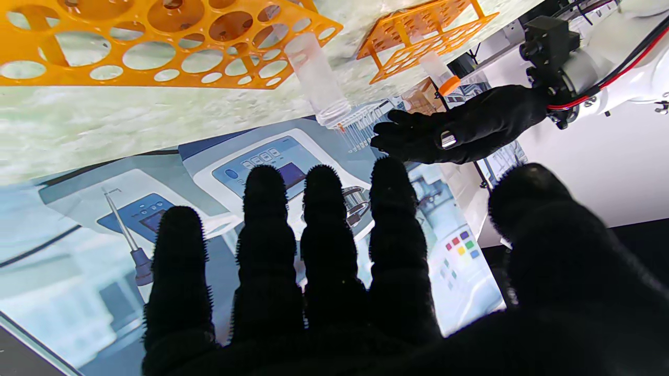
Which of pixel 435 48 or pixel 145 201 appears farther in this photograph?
pixel 145 201

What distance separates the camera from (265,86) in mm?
288

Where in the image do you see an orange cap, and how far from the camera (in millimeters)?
(449, 85), 456 millimeters

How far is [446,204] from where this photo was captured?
4.413ft

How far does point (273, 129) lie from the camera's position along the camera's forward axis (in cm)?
83.4

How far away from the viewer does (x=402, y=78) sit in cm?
80.5

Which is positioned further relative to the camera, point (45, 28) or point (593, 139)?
point (593, 139)

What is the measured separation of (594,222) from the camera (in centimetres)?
5.9

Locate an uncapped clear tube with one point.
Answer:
(318, 78)

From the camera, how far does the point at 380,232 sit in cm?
10.9

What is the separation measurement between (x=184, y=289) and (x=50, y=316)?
49.3cm

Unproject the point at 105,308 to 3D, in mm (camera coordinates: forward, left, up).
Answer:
(446, 358, -189)

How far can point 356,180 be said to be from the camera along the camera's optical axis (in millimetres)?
1030

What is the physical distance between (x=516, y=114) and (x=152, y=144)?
470 mm

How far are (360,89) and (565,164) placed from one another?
3.416m

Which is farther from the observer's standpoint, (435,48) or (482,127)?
(435,48)

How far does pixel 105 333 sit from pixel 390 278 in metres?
0.534

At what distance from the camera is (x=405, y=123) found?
0.326 m

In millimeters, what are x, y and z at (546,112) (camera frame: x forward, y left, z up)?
(295, -223, 80)
